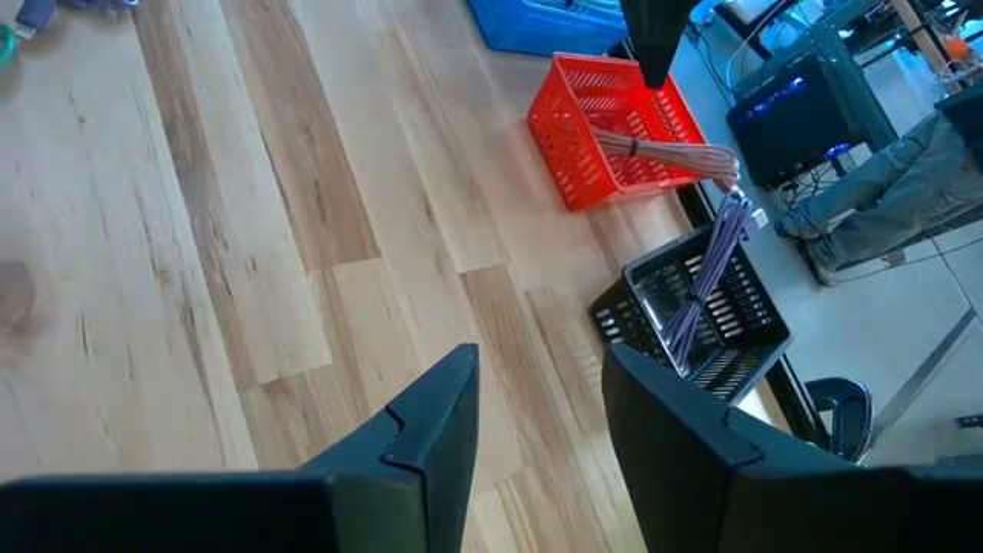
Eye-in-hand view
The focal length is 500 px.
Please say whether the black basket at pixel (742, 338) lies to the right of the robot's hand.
yep
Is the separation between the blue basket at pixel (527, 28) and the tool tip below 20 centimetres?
nope
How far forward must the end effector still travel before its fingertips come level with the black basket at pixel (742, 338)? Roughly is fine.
Approx. 27 centimetres.
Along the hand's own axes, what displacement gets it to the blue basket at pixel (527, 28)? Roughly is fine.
1 centimetre right; 10 centimetres up; 34 centimetres forward.
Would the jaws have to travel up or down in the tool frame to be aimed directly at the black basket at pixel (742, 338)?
Down.
